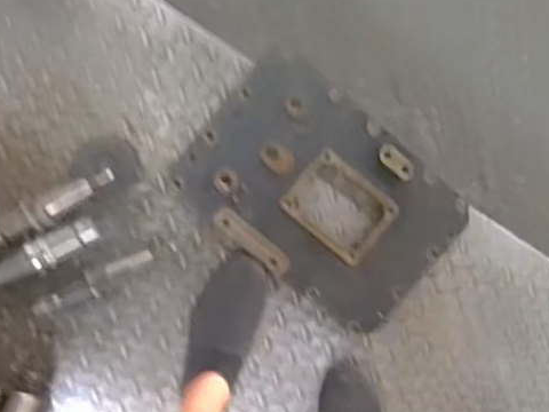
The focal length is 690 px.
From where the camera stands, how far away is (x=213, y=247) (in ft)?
3.356

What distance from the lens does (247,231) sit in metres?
1.007

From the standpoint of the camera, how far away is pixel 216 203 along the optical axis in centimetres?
100.6

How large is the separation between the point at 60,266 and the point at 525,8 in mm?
952

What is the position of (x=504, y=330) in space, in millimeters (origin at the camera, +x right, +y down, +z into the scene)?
(349, 188, 1033)

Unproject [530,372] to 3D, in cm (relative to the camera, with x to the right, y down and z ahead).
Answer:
(39.0, 25.4, 103.9)

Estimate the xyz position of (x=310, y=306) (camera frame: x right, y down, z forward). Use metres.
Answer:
(0.054, 0.149, 1.035)

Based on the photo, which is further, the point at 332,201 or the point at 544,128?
the point at 544,128

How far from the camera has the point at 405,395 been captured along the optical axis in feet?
3.457

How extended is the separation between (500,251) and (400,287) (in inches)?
6.28

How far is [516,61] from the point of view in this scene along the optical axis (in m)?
1.301

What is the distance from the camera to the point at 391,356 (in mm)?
1046

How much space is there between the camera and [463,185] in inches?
52.84

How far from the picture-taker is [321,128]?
983mm

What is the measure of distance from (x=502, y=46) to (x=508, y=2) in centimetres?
8.2

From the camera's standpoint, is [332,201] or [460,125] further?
[460,125]

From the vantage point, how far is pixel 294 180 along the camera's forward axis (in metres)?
1.000

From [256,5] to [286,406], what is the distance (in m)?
0.715

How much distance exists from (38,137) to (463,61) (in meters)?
0.780

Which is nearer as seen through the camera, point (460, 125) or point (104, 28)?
point (104, 28)

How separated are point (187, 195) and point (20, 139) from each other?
0.244m
